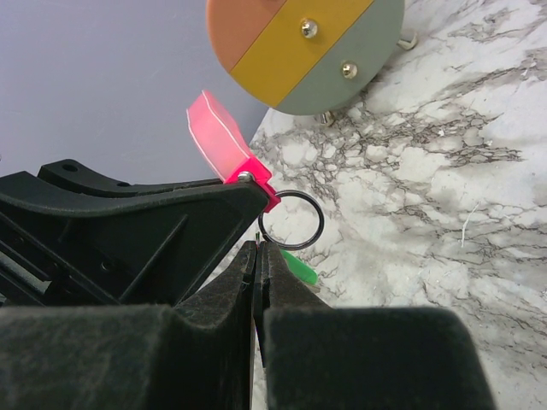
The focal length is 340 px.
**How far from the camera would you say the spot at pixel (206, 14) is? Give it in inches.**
Approx. 15.7in.

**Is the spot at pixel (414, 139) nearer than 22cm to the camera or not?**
No.

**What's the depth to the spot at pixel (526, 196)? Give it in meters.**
Approx. 0.266m.

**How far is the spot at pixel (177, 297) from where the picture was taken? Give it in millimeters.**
Approx. 157mm.

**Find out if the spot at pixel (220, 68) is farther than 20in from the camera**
Yes.

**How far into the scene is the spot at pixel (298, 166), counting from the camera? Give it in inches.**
Approx. 21.7in.

